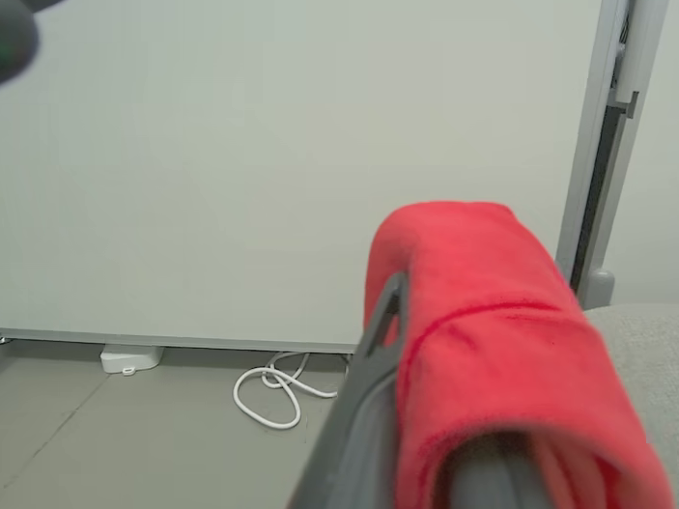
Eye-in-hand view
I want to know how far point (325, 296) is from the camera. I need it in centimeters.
Approximately 77.6 cm.
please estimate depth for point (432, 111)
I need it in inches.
24.2 in from the camera.
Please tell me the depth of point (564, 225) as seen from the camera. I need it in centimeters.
64.9 cm or so.
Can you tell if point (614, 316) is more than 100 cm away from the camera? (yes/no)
No.
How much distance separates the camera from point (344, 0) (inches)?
22.7 in from the camera.
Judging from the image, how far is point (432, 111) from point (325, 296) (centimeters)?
approx 33.4 cm
